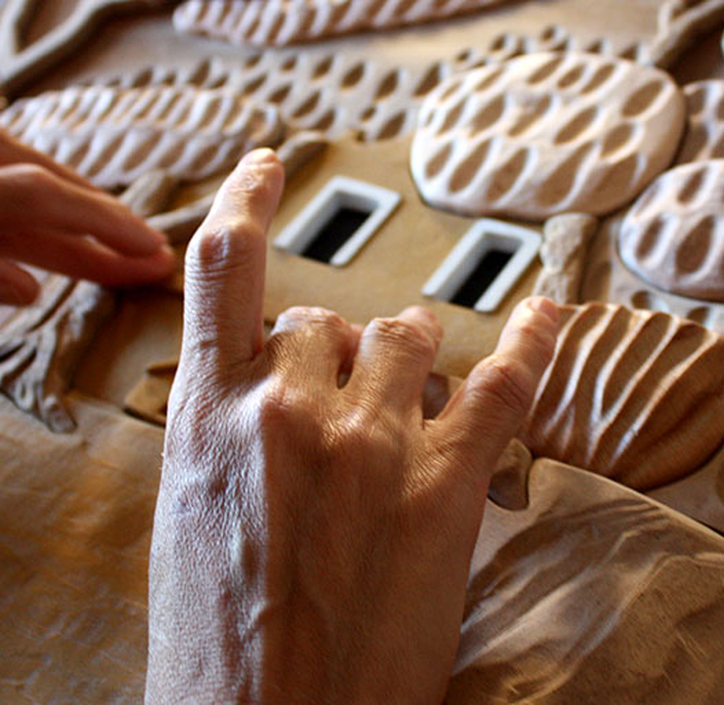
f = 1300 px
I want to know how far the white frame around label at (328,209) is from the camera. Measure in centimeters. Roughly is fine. 40 centimeters.
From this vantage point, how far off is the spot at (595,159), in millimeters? 361 millimeters.
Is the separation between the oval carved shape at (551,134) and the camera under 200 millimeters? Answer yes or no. No.
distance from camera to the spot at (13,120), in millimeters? 468 millimeters.
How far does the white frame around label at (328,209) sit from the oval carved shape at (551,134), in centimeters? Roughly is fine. 7 centimeters.
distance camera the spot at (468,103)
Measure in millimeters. 389 millimeters.
